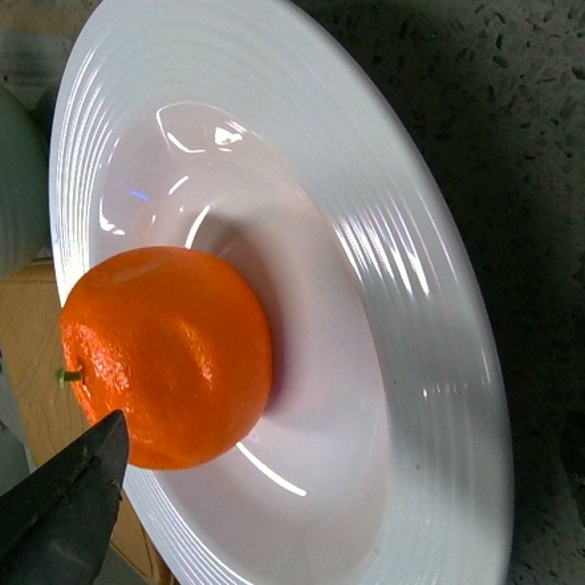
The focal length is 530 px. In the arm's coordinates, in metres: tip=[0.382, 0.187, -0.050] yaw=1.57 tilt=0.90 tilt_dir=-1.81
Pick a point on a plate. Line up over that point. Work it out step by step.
Plate: pixel (219, 130)
Going straight down, the gripper lands at: (384, 400)
Error right in the image: about -0.073 m
Error up in the image: about 0.051 m
Image right, in the arm's axes = (cos(yaw), sin(yaw)) = (cos(1.57), sin(1.57)) = (0.001, 1.000)
Image up, in the arm's axes = (-sin(yaw), cos(yaw)) = (-1.000, 0.001)
Move = error right * image right + error up * image up = -0.073 * (0.001, 1.000) + 0.051 * (-1.000, 0.001) = (-0.051, -0.073) m
Target = tip + move = (0.382, 0.187) + (-0.051, -0.073) = (0.331, 0.114) m
Length of the move = sqrt((-0.051)^2 + (-0.073)^2) = 0.089 m
Lined up already (within 0.02 m)? 0.089 >= 0.02, so no
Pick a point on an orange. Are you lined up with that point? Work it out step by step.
Orange: pixel (166, 342)
Going straight down, the gripper lands at: (384, 400)
Error right in the image: about -0.066 m
Error up in the image: about -0.006 m (as if seen from straight overhead; perspective puts the point's pixel above the landing spot)
Image right, in the arm's axes = (cos(yaw), sin(yaw)) = (cos(1.57), sin(1.57)) = (0.001, 1.000)
Image up, in the arm's axes = (-sin(yaw), cos(yaw)) = (-1.000, 0.001)
Move = error right * image right + error up * image up = -0.066 * (0.001, 1.000) + (-0.006) * (-1.000, 0.001) = (0.006, -0.066) m
Target = tip + move = (0.382, 0.187) + (0.006, -0.066) = (0.388, 0.121) m
Length of the move = sqrt(0.006^2 + (-0.066)^2) = 0.066 m
Lined up (within 0.02 m)? 0.066 >= 0.02, so no
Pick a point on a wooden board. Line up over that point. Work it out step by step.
Wooden board: pixel (21, 300)
Going straight down, the gripper lands at: (384, 400)
Error right in the image: about -0.367 m
Error up in the image: about -0.080 m (as if seen from straight overhead; perspective puts the point's pixel above the landing spot)
Image right, in the arm's axes = (cos(yaw), sin(yaw)) = (cos(1.57), sin(1.57)) = (0.001, 1.000)
Image up, in the arm's axes = (-sin(yaw), cos(yaw)) = (-1.000, 0.001)
Move = error right * image right + error up * image up = -0.367 * (0.001, 1.000) + (-0.080) * (-1.000, 0.001) = (0.080, -0.367) m
Target = tip + move = (0.382, 0.187) + (0.080, -0.367) = (0.462, -0.180) m
Length of the move = sqrt(0.080^2 + (-0.367)^2) = 0.376 m
Lined up already (within 0.02 m)? 0.376 >= 0.02, so no
